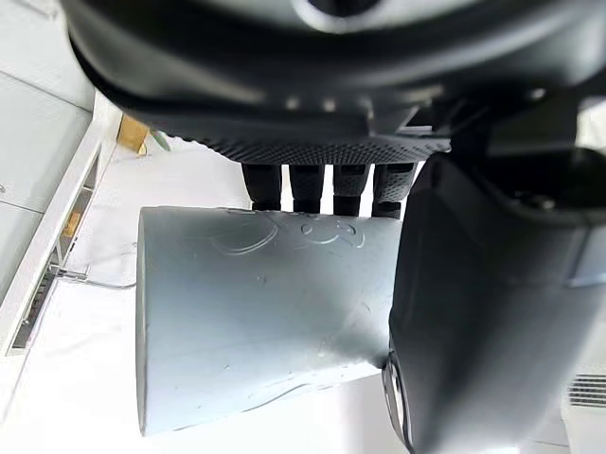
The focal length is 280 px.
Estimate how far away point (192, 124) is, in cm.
6.1
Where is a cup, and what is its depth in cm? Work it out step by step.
Pixel: (256, 311)
Endpoints: (262, 405), (270, 212)
Size in the image = √((270 − 262)² + (405 − 212)²) = 193 px
True size ≈ 5.9 cm
Depth = focal length × true size ÷ size in the image = 280 × 5.9 ÷ 193 = 8.6 cm
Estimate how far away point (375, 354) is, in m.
0.095
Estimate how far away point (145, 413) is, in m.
0.070
